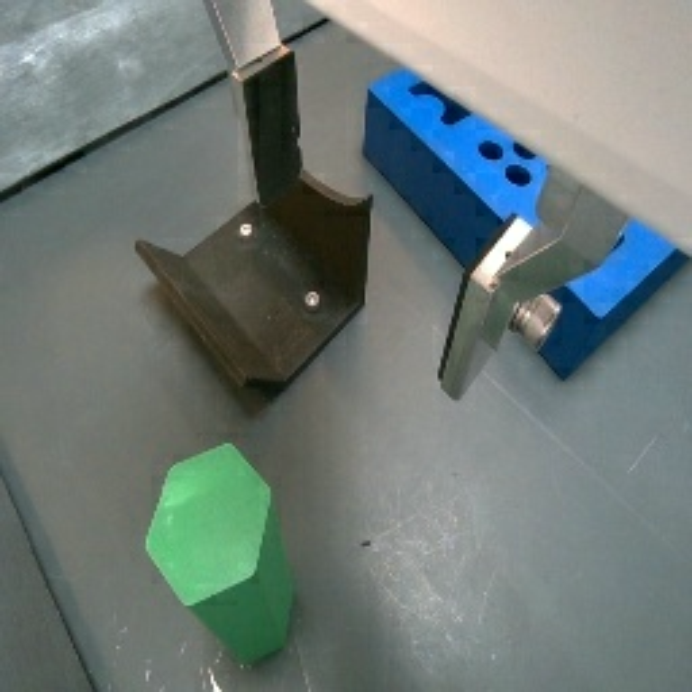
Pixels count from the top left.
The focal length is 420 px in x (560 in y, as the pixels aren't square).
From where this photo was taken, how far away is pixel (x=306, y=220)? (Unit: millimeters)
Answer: 300 mm
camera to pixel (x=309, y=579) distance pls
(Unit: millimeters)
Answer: 222 mm
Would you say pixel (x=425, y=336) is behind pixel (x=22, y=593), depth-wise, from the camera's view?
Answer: yep
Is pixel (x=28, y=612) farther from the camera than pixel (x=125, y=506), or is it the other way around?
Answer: pixel (x=125, y=506)
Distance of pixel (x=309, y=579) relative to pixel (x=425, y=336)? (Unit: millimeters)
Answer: 144 mm
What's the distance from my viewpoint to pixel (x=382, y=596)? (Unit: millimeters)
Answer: 219 mm
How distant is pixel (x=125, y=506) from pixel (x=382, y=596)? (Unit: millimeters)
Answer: 148 mm
